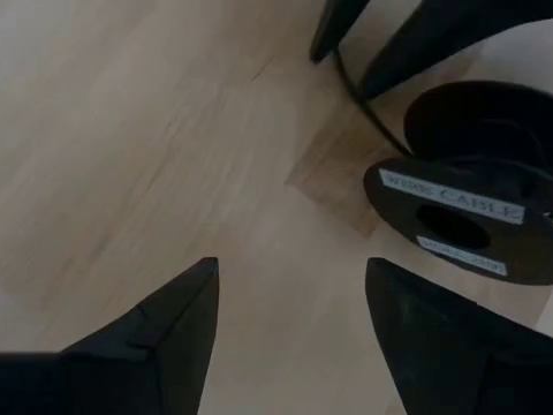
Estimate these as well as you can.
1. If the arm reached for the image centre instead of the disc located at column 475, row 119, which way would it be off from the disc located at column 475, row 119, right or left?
Left
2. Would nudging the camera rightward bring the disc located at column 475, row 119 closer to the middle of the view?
Yes
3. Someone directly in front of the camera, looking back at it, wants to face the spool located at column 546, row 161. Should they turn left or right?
Left
